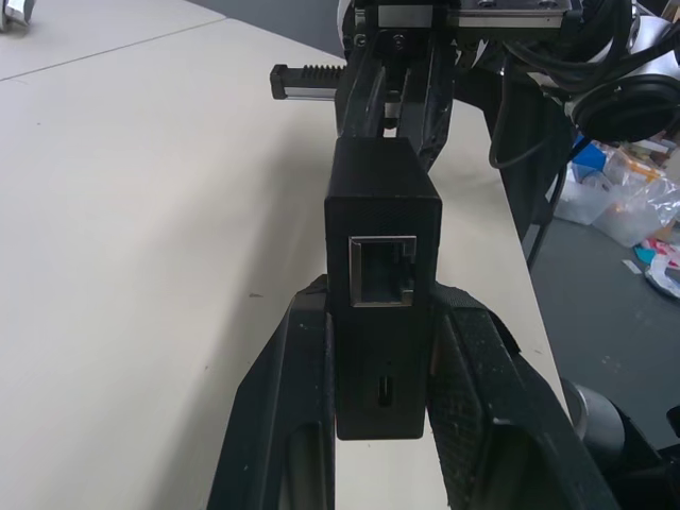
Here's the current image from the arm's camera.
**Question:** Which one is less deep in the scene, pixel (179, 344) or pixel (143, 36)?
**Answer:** pixel (179, 344)

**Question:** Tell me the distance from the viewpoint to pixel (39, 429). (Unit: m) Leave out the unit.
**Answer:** 0.129

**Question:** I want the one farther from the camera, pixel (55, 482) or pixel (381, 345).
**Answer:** pixel (55, 482)

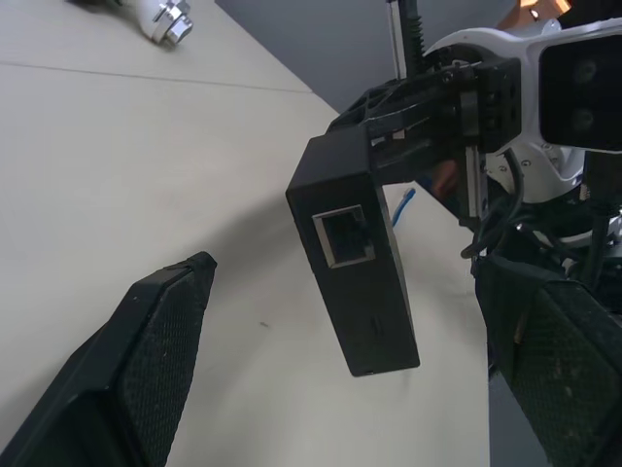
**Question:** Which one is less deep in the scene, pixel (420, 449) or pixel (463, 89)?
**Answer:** pixel (463, 89)

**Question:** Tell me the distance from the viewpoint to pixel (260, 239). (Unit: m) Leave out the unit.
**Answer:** 0.260

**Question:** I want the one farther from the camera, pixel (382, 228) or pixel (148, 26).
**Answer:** pixel (148, 26)

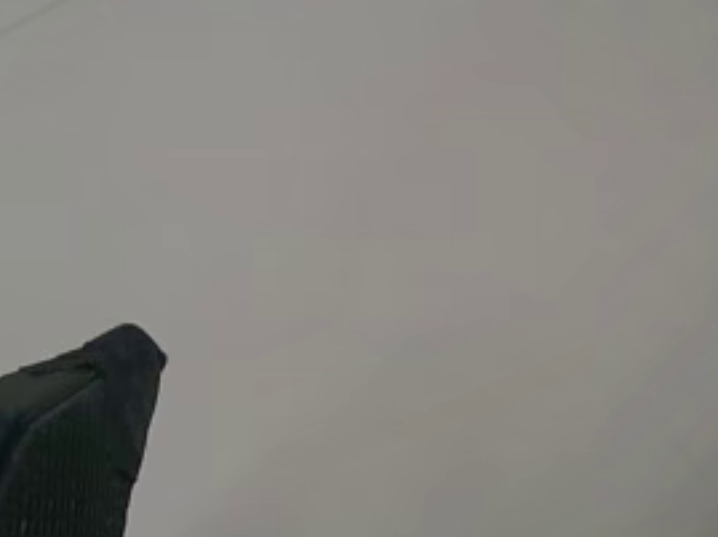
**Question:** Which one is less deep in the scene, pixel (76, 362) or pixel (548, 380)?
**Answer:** pixel (76, 362)

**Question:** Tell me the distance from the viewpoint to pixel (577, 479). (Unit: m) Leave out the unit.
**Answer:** 0.165

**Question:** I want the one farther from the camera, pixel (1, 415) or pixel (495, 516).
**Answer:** pixel (495, 516)

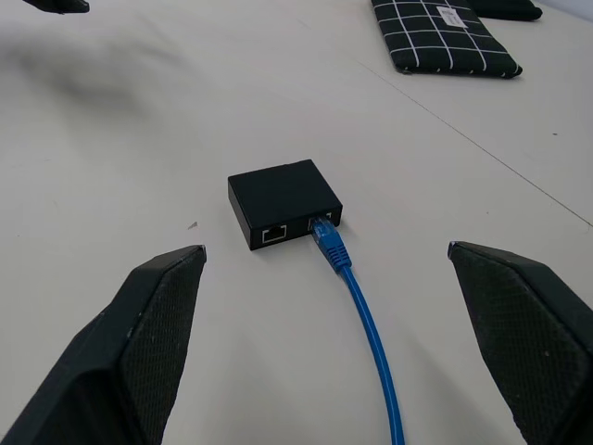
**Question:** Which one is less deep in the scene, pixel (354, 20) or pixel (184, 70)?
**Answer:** pixel (184, 70)

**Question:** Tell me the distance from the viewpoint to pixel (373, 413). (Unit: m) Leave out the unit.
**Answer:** 0.148

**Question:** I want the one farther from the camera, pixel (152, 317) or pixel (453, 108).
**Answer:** pixel (453, 108)

